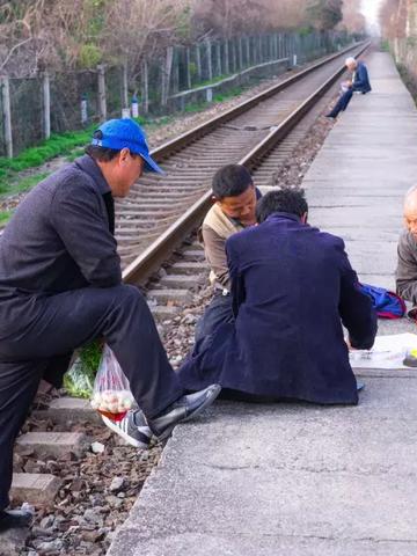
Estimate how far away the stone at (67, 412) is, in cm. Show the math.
Opposite edges: (34, 413), (98, 413)
Physical size: about 36.7 cm
Apparent size = 98 - 34 = 64 px
Focal length: about 930 px
Depth = focal length * physical size / apparent size = 930 * 36.7 / 64 = 533.3 cm
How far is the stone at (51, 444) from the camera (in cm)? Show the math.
Opposite edges: (16, 444), (87, 445)
Physical size: about 37.5 cm
Apparent size = sqrt((87 - 16)^2 + (445 - 444)^2) = 71 px
Depth = focal length * physical size / apparent size = 930 * 37.5 / 71 = 491.2 cm
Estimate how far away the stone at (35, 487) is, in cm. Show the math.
Opposite edges: (10, 489), (59, 489)
Physical size: about 23.1 cm
Apparent size = 59 - 10 = 49 px
Depth = focal length * physical size / apparent size = 930 * 23.1 / 49 = 438.4 cm
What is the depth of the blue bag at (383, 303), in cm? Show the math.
Opposite edges: (361, 283), (405, 315)
Physical size: about 37.4 cm
Apparent size = sqrt((405 - 361)^2 + (315 - 283)^2) = 54 px
Depth = focal length * physical size / apparent size = 930 * 37.4 / 54 = 644.1 cm
